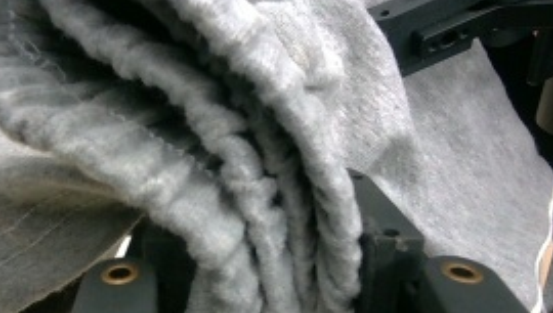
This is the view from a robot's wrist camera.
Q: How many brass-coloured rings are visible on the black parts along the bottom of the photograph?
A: Two brass-coloured rings are visible.
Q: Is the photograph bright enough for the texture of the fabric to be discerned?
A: Yes, the lighting is sufficient for the texture of the fabric to be discerned.
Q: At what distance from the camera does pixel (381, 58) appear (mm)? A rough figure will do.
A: roughly 109 millimetres
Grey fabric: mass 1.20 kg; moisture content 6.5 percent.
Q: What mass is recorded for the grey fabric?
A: 1.20 kg
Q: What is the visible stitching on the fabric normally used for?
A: Stitching is normally used to hold pieces or folds of fabric together.
